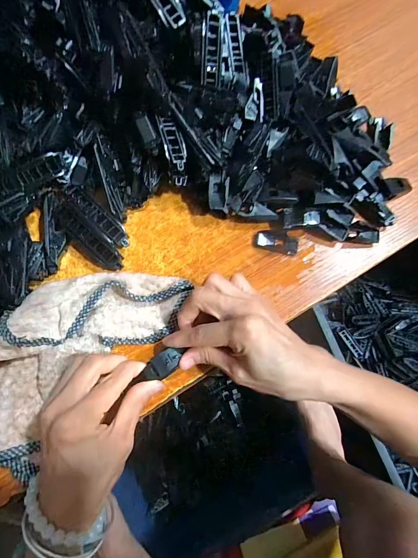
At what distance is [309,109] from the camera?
30.6 cm

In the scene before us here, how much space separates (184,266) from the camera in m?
0.295

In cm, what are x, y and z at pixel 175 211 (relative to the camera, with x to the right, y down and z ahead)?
(-3.4, -6.8, 31.0)

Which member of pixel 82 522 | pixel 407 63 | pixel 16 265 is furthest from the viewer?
pixel 407 63

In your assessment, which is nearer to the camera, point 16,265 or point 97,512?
point 97,512

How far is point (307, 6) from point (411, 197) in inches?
10.71

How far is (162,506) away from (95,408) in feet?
1.839

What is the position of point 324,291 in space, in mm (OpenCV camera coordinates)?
(112, 12, 293)

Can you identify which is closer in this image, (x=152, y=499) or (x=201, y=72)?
(x=201, y=72)

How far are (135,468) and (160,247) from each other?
573 mm

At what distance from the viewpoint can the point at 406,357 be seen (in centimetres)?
66.5

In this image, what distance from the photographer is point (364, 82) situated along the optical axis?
0.353 meters

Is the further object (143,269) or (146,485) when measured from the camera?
(146,485)

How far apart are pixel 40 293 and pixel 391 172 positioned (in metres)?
0.365

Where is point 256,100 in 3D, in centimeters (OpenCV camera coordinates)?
(4.6, -17.0, 29.4)

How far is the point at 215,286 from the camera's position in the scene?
25.0 centimetres

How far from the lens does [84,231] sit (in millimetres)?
283

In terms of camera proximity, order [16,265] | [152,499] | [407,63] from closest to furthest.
[16,265]
[407,63]
[152,499]

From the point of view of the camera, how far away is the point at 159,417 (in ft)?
2.233

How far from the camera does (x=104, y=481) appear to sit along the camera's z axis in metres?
0.207

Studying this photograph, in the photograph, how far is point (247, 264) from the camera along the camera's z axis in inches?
11.71

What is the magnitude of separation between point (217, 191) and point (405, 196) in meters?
0.196

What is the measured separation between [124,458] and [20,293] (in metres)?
0.156
